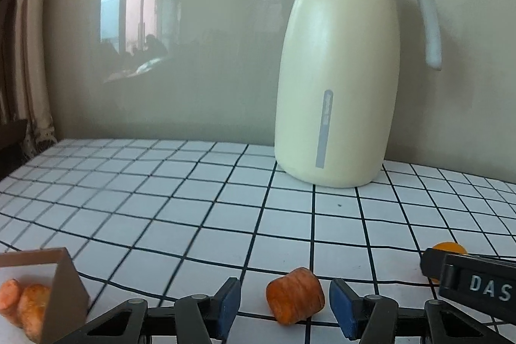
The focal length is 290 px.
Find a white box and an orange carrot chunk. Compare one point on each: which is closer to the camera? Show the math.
White box: at (62, 288), depth ~ 11.5 cm
Orange carrot chunk: at (296, 299), depth ~ 14.9 cm
Comparison: 11.5 < 14.9
Closer: white box
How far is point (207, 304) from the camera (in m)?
0.10
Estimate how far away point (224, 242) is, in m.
0.22
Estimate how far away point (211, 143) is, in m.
0.39
